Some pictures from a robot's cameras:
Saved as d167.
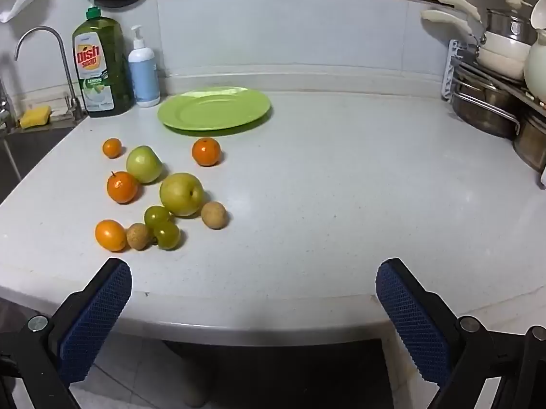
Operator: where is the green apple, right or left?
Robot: left
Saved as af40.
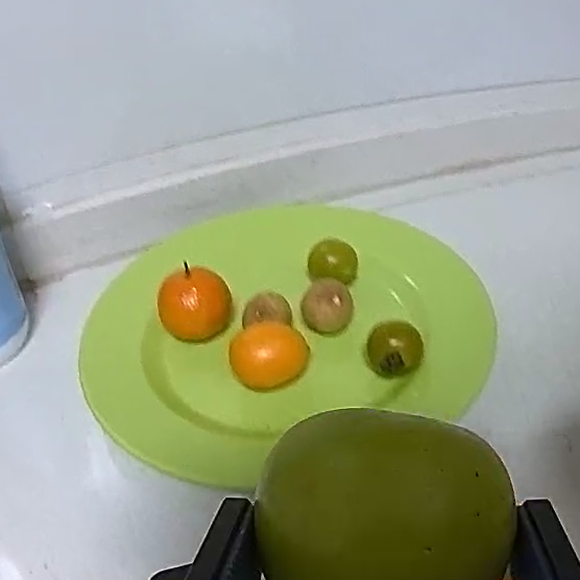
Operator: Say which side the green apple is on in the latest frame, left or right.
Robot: right
